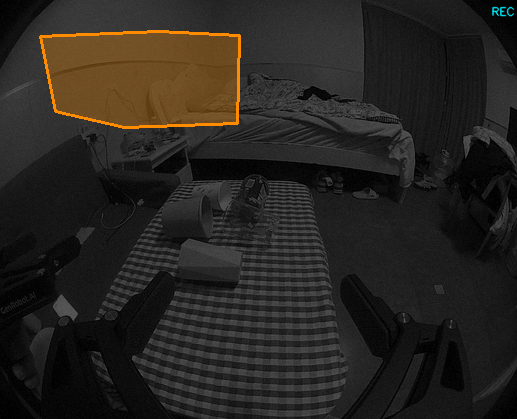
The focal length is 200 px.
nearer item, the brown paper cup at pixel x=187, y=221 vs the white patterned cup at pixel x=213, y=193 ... The brown paper cup.
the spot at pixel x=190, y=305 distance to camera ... 27.8 cm.
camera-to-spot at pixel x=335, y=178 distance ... 149.9 cm.
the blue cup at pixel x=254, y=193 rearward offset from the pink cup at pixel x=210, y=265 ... 13.3 cm.
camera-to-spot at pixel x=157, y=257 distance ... 35.5 cm.
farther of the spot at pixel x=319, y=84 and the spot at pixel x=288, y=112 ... The spot at pixel x=319, y=84.
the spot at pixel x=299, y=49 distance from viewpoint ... 193.2 cm.
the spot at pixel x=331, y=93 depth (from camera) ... 222.8 cm.
